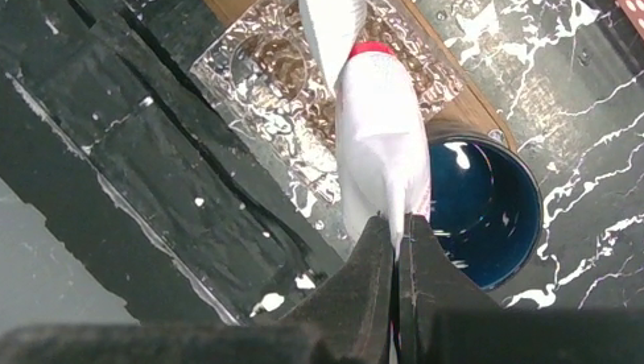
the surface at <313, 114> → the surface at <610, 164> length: 234 mm
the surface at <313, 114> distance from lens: 291 mm
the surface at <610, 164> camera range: 389 mm
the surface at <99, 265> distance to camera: 439 mm
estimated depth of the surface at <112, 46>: 404 mm
